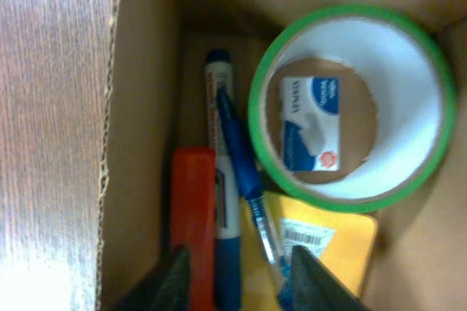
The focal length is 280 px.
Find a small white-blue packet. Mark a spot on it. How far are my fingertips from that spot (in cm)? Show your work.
Where the fingertips would meet: pixel (240, 257), depth ≈ 9.5 cm
Small white-blue packet: pixel (308, 121), depth ≈ 15.2 cm
Forward = object depth − fingertip depth = 15.2 − 9.5 = 5.7 cm
Right of the fingertips ≈ 3.6 cm
Down from the fingertips ≈ -5.3 cm
Total distance = √(forward² + right² + down²) = √(5.7² + 3.6² + (-5.3)²) = 8.6 cm
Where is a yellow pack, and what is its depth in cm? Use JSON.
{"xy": [335, 242], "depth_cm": 15.7}
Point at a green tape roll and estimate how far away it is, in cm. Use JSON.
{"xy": [353, 112], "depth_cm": 16.7}
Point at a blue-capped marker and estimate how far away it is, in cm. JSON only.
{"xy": [222, 215], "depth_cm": 14.3}
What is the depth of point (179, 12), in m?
0.138
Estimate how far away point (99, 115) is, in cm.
16.1
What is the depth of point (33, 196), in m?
0.162
